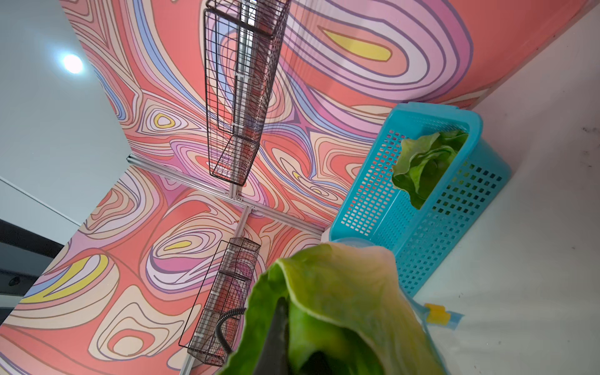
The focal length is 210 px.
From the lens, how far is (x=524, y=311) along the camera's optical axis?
9.17 inches

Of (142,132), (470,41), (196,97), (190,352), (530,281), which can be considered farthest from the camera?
(142,132)

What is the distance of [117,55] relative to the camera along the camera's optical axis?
583 millimetres

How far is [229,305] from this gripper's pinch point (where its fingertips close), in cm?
81.4

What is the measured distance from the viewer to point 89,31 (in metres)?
0.551

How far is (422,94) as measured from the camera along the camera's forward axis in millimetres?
442

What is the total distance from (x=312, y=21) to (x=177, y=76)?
40.1cm

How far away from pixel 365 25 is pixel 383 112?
0.595ft

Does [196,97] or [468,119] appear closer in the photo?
[468,119]

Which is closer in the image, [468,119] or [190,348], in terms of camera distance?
[468,119]

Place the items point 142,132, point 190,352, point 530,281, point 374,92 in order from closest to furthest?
point 530,281
point 374,92
point 190,352
point 142,132

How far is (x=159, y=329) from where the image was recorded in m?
0.715

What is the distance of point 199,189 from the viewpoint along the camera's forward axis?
973 mm

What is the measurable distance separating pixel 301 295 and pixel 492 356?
1.063 feet

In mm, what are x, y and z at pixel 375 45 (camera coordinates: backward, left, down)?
(-402, -165, -253)

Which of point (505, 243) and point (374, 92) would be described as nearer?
point (505, 243)

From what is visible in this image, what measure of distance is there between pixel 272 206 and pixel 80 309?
0.737 metres

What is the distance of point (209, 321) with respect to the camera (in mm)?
743

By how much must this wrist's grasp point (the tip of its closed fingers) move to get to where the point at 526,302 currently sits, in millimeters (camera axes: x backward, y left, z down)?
(-139, -263, 69)

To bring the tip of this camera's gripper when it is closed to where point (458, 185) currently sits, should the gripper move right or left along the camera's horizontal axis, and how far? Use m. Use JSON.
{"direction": "right", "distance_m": 0.222}

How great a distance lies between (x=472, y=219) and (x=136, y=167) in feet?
3.789

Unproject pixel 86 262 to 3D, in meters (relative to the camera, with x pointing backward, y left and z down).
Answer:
(-0.741, 0.720, 0.249)

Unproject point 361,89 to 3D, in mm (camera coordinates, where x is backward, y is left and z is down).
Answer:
(-471, -162, -205)

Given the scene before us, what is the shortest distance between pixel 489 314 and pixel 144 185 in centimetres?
110.9

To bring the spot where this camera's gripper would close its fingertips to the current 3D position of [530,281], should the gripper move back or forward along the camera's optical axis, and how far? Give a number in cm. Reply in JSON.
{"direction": "forward", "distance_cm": 14.1}

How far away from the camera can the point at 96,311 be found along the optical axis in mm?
691

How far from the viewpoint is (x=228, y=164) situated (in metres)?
0.766
